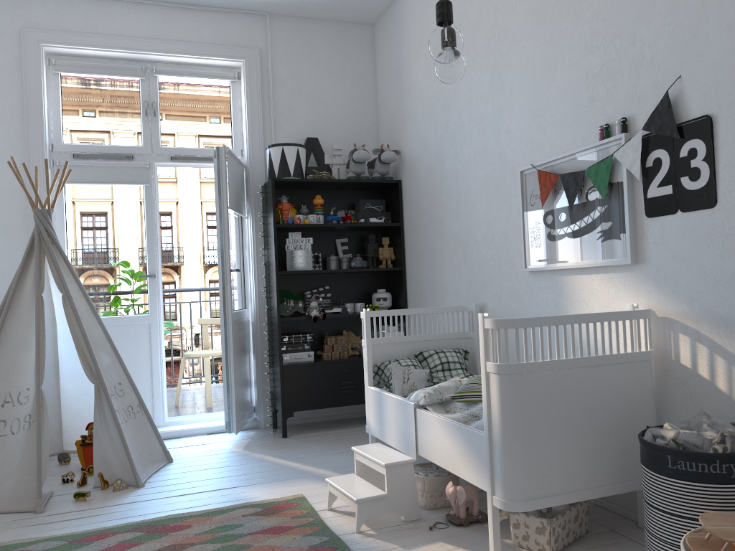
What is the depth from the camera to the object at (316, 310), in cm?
417.9
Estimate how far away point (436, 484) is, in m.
2.695
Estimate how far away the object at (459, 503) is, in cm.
250.0
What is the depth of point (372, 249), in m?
4.503
